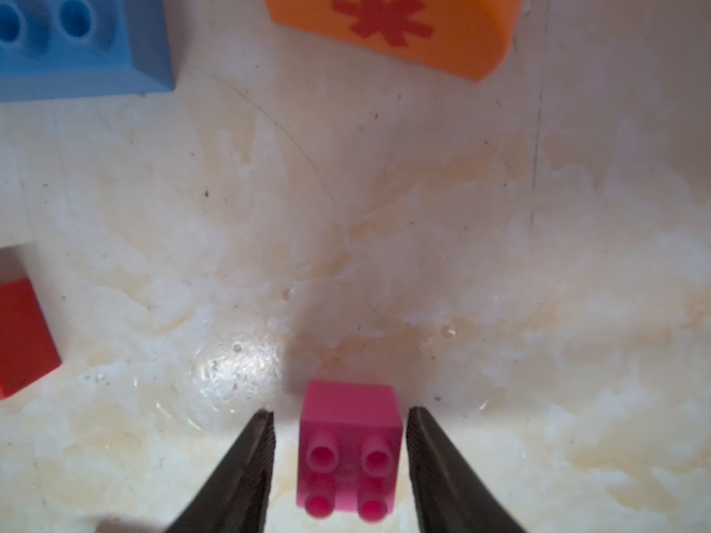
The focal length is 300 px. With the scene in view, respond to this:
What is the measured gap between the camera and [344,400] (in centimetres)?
10.4

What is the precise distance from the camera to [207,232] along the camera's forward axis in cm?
10.1

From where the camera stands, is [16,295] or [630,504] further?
[630,504]

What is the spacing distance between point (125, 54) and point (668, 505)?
0.24 m

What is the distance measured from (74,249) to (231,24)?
0.09 metres

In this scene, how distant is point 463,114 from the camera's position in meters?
0.10

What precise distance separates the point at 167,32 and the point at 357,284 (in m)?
0.10

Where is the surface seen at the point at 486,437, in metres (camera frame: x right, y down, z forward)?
(0.051, 0.063, 0.123)

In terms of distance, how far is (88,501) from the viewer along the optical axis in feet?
0.40

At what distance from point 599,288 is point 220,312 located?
0.14 m

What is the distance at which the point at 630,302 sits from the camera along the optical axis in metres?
0.11

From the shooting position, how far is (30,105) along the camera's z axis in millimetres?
90

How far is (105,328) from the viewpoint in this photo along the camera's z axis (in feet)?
0.35

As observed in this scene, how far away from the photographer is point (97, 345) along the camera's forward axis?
107 mm

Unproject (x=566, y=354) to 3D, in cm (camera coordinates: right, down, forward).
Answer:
(7.7, 3.0, 11.7)

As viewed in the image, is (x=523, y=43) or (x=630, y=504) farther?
(x=630, y=504)

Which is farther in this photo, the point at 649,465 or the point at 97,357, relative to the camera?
the point at 649,465

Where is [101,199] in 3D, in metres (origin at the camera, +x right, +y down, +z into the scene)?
(-0.086, -0.021, 0.097)

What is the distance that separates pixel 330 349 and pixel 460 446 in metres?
0.06

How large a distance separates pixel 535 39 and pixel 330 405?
0.409ft

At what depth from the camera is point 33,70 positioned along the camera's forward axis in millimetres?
73
